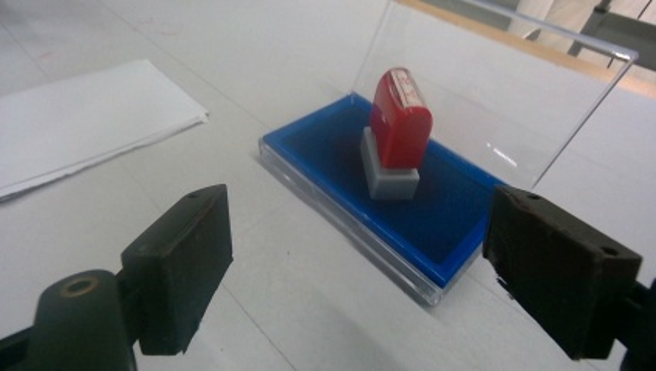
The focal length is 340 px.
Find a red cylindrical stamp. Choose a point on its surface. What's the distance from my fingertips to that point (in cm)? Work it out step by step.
Where the fingertips would meet: at (354, 204), depth: about 11.2 cm
Red cylindrical stamp: at (401, 119), depth: about 14.8 cm
Forward = object depth - fingertip depth = 14.8 - 11.2 = 3.6 cm
Right of the fingertips: about 2.4 cm
Down from the fingertips: about -3.5 cm
Straight-line distance = sqrt(forward^2 + right^2 + down^2) = sqrt(3.6^2 + 2.4^2 + (-3.5)^2) = 5.6 cm
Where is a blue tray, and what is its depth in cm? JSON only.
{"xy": [430, 228], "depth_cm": 17.1}
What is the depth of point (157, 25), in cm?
34.3
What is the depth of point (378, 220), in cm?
17.1
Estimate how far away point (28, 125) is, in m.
0.219
